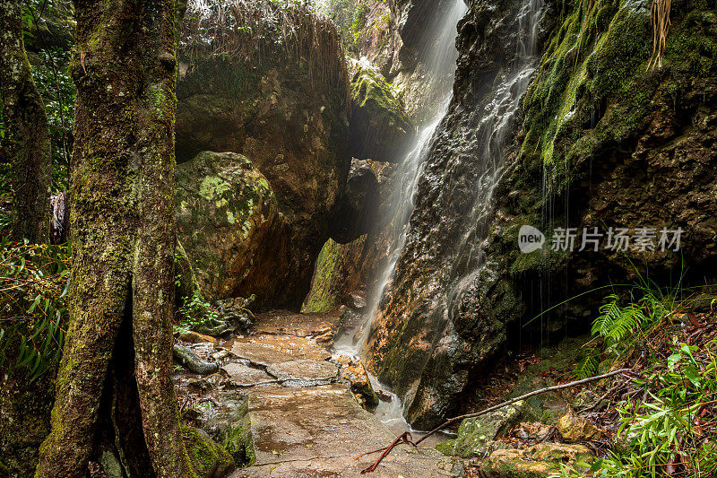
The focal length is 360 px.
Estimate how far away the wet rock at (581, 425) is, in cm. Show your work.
Opposite edges: (561, 416), (597, 439)
Actual size ≈ 27.4 cm
Apparent size = √((597 − 561)² + (439 − 416)²) = 43 px
Distance from the camera = focal length × actual size / apparent size = 360 × 27.4 / 43 = 229.4 cm
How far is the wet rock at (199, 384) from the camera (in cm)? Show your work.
Opposite edges: (188, 383), (213, 387)
Actual size ≈ 25.9 cm
Apparent size = √((213 − 188)² + (387 − 383)²) = 25 px
Distance from the camera = focal length × actual size / apparent size = 360 × 25.9 / 25 = 373.0 cm
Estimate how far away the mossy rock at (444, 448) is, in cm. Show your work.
Opposite edges: (434, 447), (455, 447)
Actual size ≈ 18.0 cm
Apparent size = 455 − 434 = 21 px
Distance from the camera = focal length × actual size / apparent size = 360 × 18.0 / 21 = 308.6 cm
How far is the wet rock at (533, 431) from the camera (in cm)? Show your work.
Opposite edges: (513, 429), (551, 433)
Actual size ≈ 30.2 cm
Apparent size = √((551 − 513)² + (433 − 429)²) = 38 px
Distance from the camera = focal length × actual size / apparent size = 360 × 30.2 / 38 = 286.1 cm
